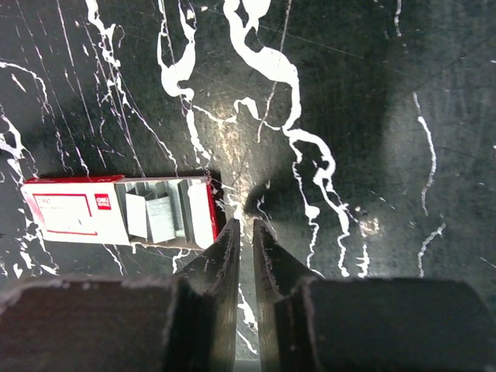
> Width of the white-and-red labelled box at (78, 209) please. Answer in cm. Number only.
4.1
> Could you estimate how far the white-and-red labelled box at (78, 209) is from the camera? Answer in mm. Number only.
176
